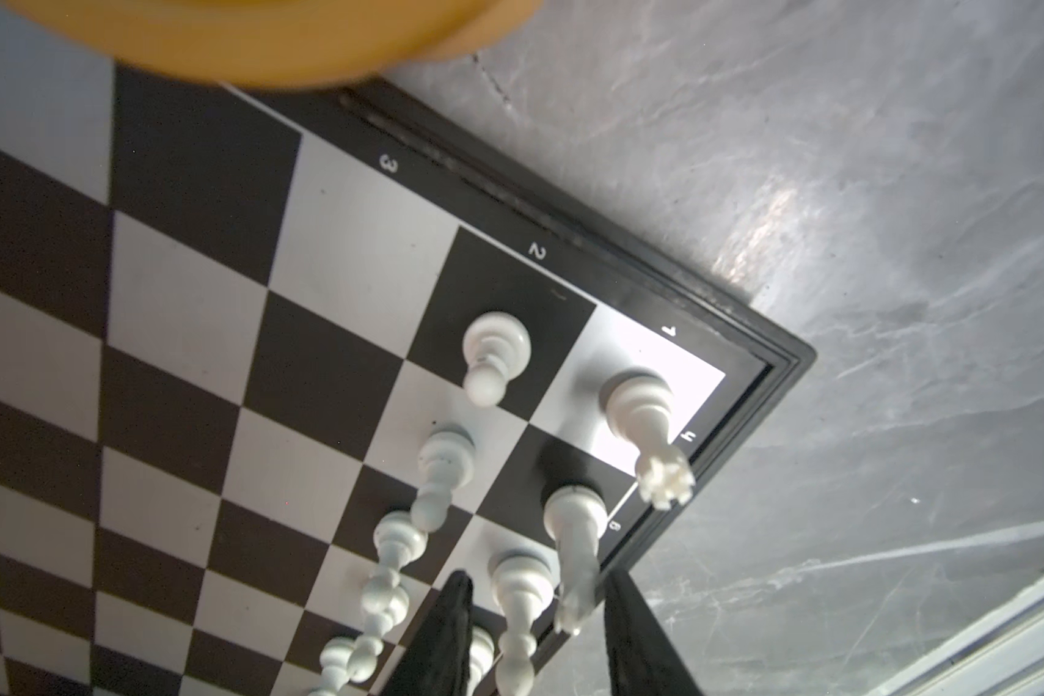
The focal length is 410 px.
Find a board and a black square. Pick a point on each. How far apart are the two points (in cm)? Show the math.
Board: at (217, 322), depth ≈ 10.4 cm
Black square: at (205, 159), depth ≈ 8.8 cm
Difference in the image plane ≈ 3.3 cm
Depth difference = 10.4 - 8.8 = 1.6 cm
Straight-line distance = sqrt(difference in the image plane^2 + depth difference^2) = sqrt(3.3^2 + 1.6^2) = 3.7 cm
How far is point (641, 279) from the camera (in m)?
0.09
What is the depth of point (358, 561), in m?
0.14
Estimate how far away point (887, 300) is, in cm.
11.1
